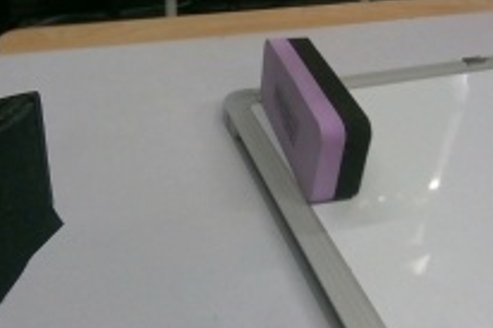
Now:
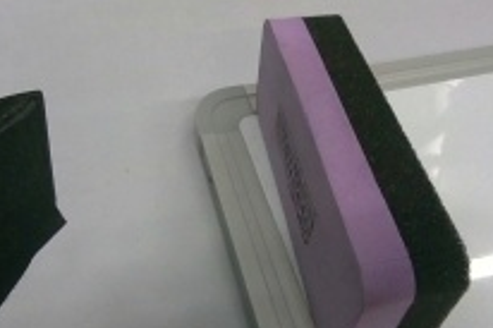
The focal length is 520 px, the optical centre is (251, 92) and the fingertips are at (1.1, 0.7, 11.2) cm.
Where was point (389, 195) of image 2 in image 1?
[340, 114]
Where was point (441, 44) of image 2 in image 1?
[382, 70]
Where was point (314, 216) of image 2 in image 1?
[298, 125]
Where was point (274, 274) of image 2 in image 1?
[276, 170]
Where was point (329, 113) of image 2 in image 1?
[304, 74]
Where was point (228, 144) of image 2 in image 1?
[244, 116]
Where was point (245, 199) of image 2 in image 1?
[257, 139]
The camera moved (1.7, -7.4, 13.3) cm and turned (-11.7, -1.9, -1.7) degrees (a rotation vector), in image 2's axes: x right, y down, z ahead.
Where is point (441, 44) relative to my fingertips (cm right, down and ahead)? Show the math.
In image 1: (382, 70)
Lens distortion: small
With the camera's turn undone = (382, 70) rotated by (11.7, 1.9, 1.7) degrees = (407, -35)
Disparity in y = -35 - 44 = -79 px
Pixels from centre = -35 - 92 = -127 px
Depth = (focal length * move down - pixels from centre * move ahead) / disparity = (520 * (-7.4) - (-127) * 13.3) / (-79) = (-3848 - (-1689.1)) / (-79) = -2158.9 / (-79) = 27.3 cm
Right of the camera = (x - centre x) * depth / focal length = (441 - 251) * 27.3 / 520 = 10.0 cm
Down from the camera = (y - centre y) * depth / focal length = (44 - 92) * 27.3 / 520 = -2.5 cm
From the fingertips = (right, down, depth) - fingertips = (10.0, -2.5, 27.3) - (1.1, 0.7, 11.2) = (8.9, -3.2, 16.1) cm
If I closed now, would that point be between the fingertips? no
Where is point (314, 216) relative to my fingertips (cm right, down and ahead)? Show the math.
In image 1: (298, 125)
Lens distortion: small
With the camera's turn undone = (298, 125) rotated by (11.7, 1.9, 1.7) degrees = (317, 20)
Disparity in y = 20 - 216 = -196 px
Pixels from centre = 20 - 92 = -72 px
Depth = (focal length * move down - pixels from centre * move ahead) / disparity = (520 * (-7.4) - (-72) * 13.3) / (-196) = (-3848 - (-957.6)) / (-196) = -2890.4 / (-196) = 14.7 cm
Right of the camera = (x - centre x) * depth / focal length = (314 - 251) * 14.7 / 520 = 1.8 cm
Down from the camera = (y - centre y) * depth / focal length = (216 - 92) * 14.7 / 520 = 3.5 cm
From the fingertips = (right, down, depth) - fingertips = (1.8, 3.5, 14.7) - (1.1, 0.7, 11.2) = (0.7, 2.8, 3.5) cm
If I closed now, would that point be between the fingertips? no
